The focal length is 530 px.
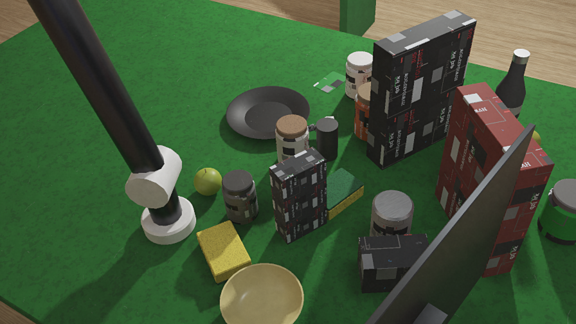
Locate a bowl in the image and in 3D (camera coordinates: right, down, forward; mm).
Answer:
(261, 296), at (-47, 240, 947)

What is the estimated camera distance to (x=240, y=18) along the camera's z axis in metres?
1.678

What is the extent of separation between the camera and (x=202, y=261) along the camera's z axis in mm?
1013

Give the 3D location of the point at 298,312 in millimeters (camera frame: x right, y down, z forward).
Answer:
(18, 252, 886)

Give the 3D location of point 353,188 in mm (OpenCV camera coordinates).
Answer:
(135, 54, 1078)

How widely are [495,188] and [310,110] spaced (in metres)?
0.736

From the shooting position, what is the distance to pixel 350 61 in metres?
1.279

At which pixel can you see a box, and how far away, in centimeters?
[387, 260], 90.3 centimeters

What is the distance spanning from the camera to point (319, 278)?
3.186 feet

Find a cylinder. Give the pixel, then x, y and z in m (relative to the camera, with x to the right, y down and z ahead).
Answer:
(327, 138), at (0.085, -0.051, 1.141)

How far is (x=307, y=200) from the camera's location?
0.979 meters

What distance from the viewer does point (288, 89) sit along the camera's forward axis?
1.359 m

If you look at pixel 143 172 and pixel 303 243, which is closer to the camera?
pixel 143 172

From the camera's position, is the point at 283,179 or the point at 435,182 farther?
the point at 435,182

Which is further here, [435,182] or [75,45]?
[435,182]

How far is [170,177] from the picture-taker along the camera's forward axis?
96.2cm

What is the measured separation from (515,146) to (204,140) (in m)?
0.795

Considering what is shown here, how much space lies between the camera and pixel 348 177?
1101 millimetres

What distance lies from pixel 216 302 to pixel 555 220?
2.079 feet

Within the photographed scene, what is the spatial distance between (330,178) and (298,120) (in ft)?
0.469

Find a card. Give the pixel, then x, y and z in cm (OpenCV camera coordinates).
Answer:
(330, 81), at (11.4, -21.3, 140.7)
